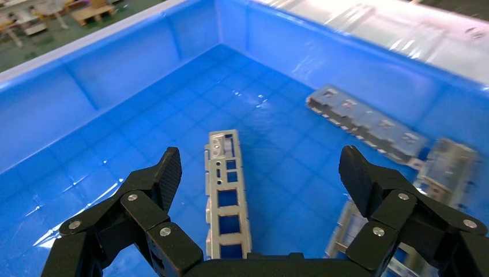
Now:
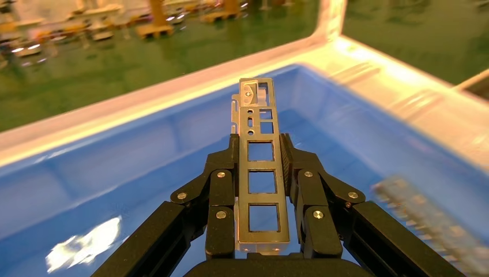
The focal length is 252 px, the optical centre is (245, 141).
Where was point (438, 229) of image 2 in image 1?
[366, 126]
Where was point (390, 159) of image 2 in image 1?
[318, 68]
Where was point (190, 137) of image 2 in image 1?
[104, 89]
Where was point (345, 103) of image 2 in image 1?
[263, 20]
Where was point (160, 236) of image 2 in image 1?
on the gripper
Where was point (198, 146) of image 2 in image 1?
[119, 99]
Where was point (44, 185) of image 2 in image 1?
out of view
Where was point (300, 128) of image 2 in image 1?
[230, 62]
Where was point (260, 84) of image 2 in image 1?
moved
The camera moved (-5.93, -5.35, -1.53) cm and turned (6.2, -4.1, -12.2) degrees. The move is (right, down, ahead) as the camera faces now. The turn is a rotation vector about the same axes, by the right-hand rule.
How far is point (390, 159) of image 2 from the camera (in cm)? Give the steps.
In image 1: (318, 68)
Lens distortion: small
With the camera's turn undone = (318, 68) rotated by (-6.2, 4.1, 12.2) degrees = (347, 114)
Disparity in y = 114 - 159 = -45 px
Pixels from centre = 114 - 141 = -27 px
Depth = (focal length · move down - pixels from centre · move ahead) / disparity = (252 · (-5.35) - (-27) · (-1.53)) / (-45) = (-1348.2 - 41.31) / (-45) = -1389.51 / (-45) = 30.9 cm
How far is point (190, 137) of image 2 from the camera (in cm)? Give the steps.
In image 1: (104, 89)
Lens distortion: small
With the camera's turn undone = (104, 89) rotated by (-6.2, 4.1, 12.2) degrees = (140, 93)
Disparity in x = 140 - 190 = -50 px
Pixels from centre = 140 - 245 = -105 px
Depth = (focal length · move right - pixels from centre · move ahead) / disparity = (252 · (-5.93) - (-105) · (-1.53)) / (-50) = (-1494.36 - 160.65) / (-50) = -1655.01 / (-50) = 33.1 cm
